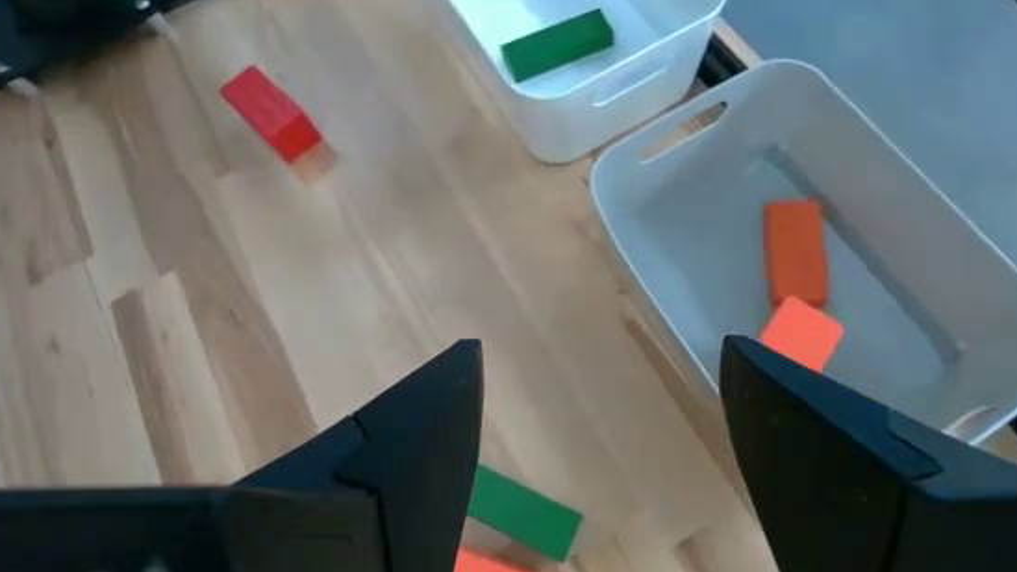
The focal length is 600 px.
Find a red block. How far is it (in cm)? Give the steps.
Position in the image: (263, 102)
Edges: (237, 76), (309, 151)
Size in the image = √((309 - 237)² + (151 - 76)²) = 104 px
Actual size ≈ 6.9 cm
Distance from the camera = focal length · actual size / size in the image = 600 · 6.9 / 104 = 39.8 cm
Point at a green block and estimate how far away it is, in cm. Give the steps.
Position in the image: (510, 508)
Edges: (510, 537), (533, 490)
Size in the image = √((533 - 510)² + (537 - 490)²) = 52 px
Actual size ≈ 2.5 cm
Distance from the camera = focal length · actual size / size in the image = 600 · 2.5 / 52 = 28.8 cm
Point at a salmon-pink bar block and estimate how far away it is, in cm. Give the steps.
Position in the image: (803, 334)
Edges: (772, 316), (834, 351)
Size in the image = √((834 - 772)² + (351 - 316)²) = 71 px
Actual size ≈ 3.1 cm
Distance from the camera = focal length · actual size / size in the image = 600 · 3.1 / 71 = 26.2 cm
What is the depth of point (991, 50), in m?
1.400
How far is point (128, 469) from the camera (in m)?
0.336
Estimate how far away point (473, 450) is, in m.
0.095
